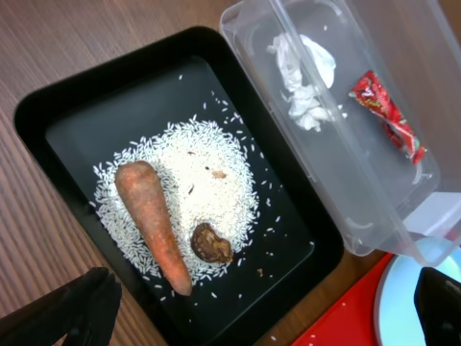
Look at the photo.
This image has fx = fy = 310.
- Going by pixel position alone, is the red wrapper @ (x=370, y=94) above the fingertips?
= yes
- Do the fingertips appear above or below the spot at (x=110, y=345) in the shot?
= above
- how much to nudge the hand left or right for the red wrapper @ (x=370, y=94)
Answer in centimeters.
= right 12.5
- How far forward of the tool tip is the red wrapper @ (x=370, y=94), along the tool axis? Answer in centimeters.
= 31.4
